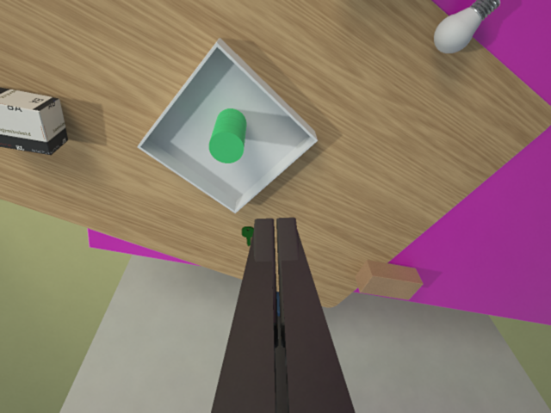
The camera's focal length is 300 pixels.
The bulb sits 26.6 cm from the gripper's fingertips.
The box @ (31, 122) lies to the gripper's left.
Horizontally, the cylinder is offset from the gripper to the left.
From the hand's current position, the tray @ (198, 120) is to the left.
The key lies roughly 31.9 cm from the fingertips.
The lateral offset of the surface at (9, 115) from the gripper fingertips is 24.3 cm to the left.
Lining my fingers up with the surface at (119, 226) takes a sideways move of 21.0 cm to the left.
